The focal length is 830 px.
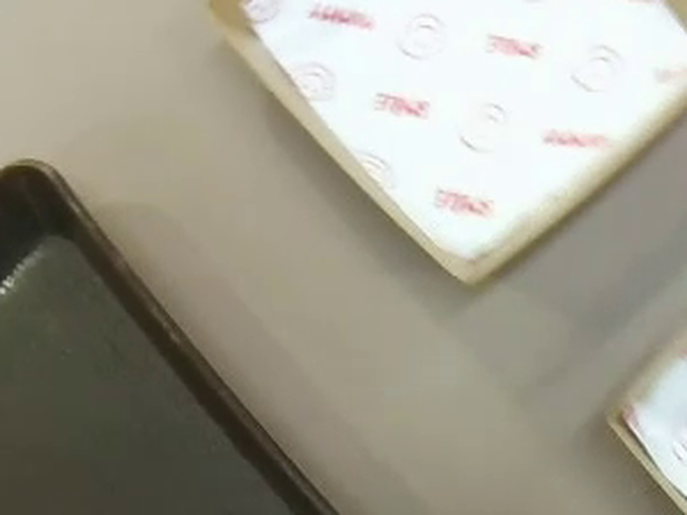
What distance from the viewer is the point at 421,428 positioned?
0.268 m

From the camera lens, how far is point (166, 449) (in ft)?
0.937

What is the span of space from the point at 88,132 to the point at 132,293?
79 mm

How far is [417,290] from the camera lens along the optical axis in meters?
0.277

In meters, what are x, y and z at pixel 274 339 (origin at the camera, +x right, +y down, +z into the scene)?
(-0.024, 0.028, 0.286)

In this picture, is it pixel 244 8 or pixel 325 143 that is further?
pixel 244 8

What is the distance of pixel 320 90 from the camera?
11.79 inches

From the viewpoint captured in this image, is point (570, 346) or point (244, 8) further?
point (244, 8)

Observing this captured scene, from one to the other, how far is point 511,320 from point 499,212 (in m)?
0.037

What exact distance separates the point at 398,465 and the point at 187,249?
0.357 ft

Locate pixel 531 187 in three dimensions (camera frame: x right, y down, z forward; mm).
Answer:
(63, -24, 273)

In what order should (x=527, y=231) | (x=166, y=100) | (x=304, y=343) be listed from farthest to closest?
(x=166, y=100), (x=304, y=343), (x=527, y=231)

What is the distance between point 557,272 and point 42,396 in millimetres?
195

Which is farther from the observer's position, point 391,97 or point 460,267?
point 391,97

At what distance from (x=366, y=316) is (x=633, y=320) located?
89 mm

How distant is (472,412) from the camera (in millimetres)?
265

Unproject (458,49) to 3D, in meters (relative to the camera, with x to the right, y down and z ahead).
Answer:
(0.040, -0.075, 0.289)

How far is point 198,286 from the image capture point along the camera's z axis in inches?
11.70

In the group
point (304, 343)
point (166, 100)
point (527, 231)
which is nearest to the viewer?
point (527, 231)

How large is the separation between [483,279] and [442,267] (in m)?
0.014

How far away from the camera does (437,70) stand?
29.0cm

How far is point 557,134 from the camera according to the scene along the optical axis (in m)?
0.274

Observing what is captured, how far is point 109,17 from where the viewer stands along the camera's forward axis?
332mm
